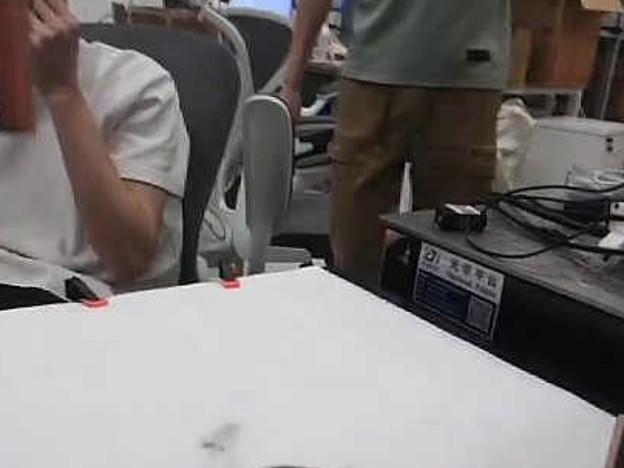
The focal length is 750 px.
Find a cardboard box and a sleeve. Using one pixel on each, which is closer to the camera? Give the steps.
Cardboard box: at (524, 56), depth ~ 328.8 cm
Sleeve: at (147, 141), depth ~ 95.1 cm
Comparison: 95.1 < 328.8
Answer: sleeve
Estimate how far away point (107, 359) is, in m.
0.594
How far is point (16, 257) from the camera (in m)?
0.963
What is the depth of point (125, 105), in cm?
93.0
